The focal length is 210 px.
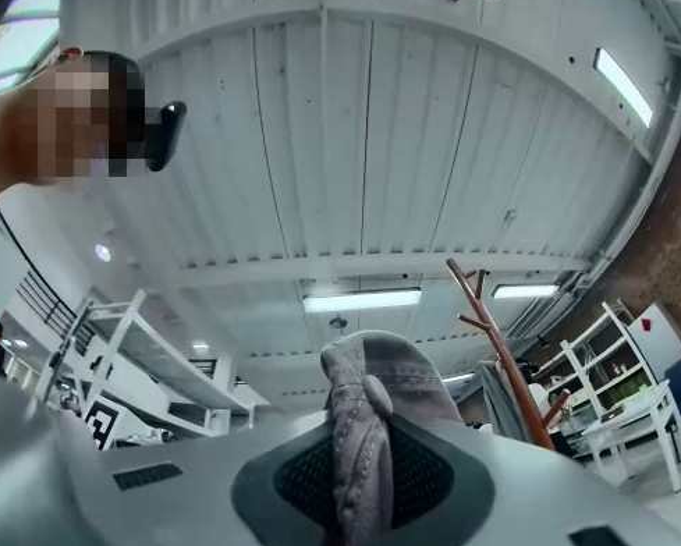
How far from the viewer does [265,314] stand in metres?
2.701

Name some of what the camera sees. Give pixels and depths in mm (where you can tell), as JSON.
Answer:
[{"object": "pinched cap fabric", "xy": [394, 358]}, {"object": "rack pole", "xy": [506, 358], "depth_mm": 401}]

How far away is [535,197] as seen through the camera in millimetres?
1638

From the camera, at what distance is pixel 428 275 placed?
7.741 ft

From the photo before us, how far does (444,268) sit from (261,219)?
186.2 centimetres

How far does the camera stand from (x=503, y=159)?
144.5cm

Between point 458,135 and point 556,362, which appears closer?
point 458,135

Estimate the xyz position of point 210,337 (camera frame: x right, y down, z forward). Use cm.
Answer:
(-178.6, 83.7, 262.1)

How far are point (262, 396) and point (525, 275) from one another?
5925 mm

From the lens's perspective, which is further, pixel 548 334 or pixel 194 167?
pixel 548 334

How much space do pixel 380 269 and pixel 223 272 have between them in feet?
5.169

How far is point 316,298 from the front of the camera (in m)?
1.986

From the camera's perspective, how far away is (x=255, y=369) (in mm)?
3685

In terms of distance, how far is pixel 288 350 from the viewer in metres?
3.328

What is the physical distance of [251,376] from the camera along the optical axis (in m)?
3.826

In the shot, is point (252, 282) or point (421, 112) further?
point (252, 282)

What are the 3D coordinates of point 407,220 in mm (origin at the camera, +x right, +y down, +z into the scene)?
(612, -497, 1884)

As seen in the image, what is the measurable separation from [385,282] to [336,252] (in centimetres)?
71.1
